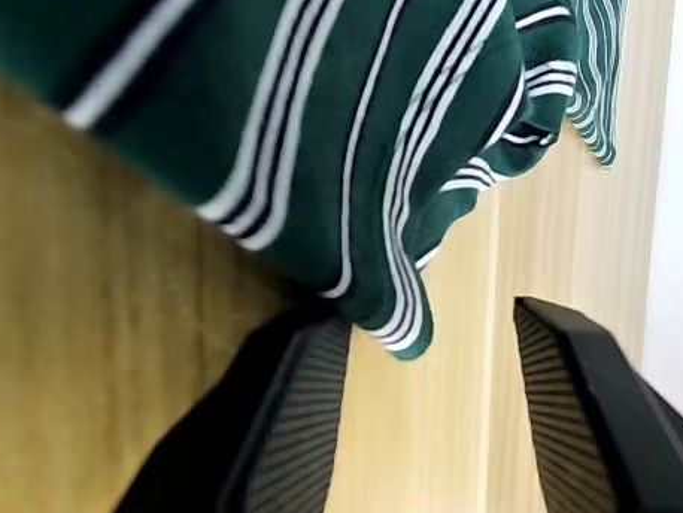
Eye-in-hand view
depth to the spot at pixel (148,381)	83 millimetres
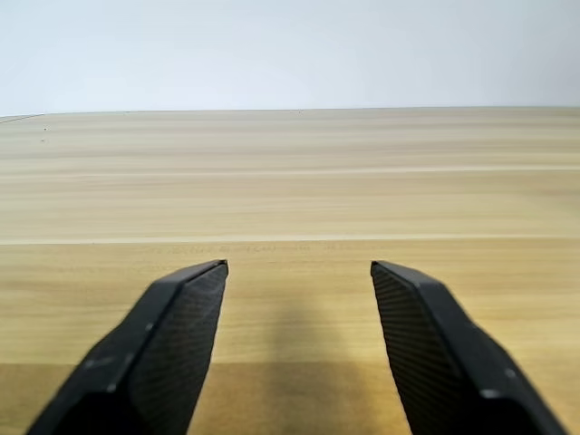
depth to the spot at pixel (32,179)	292 millimetres
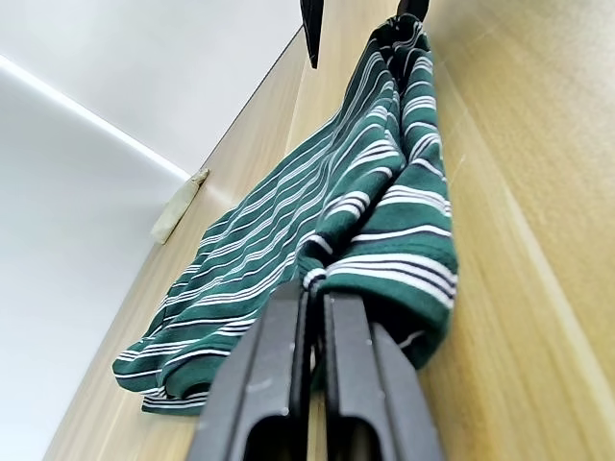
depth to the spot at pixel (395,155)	112 millimetres
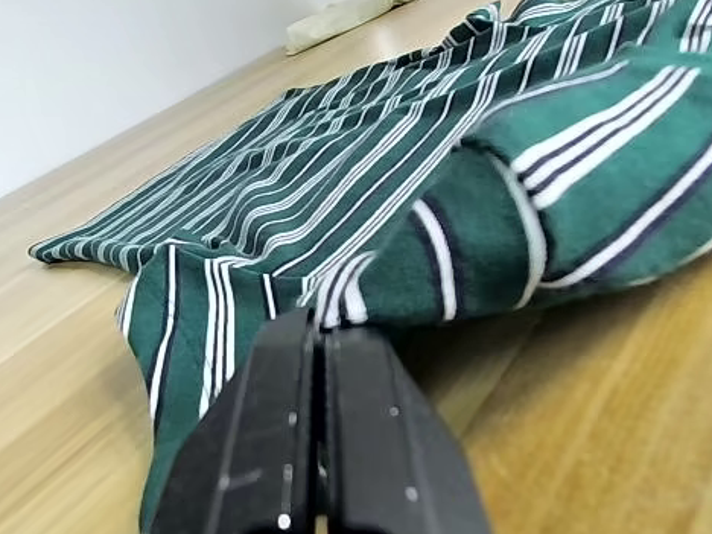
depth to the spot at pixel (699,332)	114 millimetres
